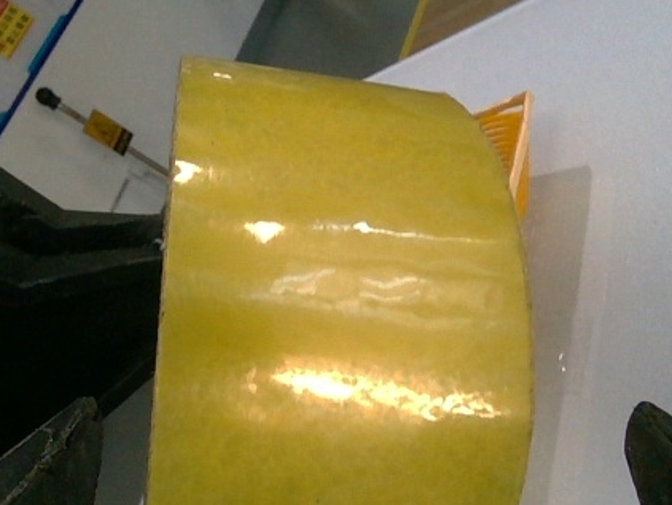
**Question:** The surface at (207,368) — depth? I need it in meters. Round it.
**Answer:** Roughly 0.07 meters.

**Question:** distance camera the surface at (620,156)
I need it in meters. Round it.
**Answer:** Roughly 0.49 meters.

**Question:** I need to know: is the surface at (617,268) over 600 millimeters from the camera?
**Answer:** No.

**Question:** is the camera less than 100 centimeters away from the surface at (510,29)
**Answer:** Yes.

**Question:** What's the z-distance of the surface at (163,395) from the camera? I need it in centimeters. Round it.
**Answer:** Roughly 7 centimeters.

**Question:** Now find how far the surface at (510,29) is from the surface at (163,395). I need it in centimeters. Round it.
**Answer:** Roughly 70 centimeters.

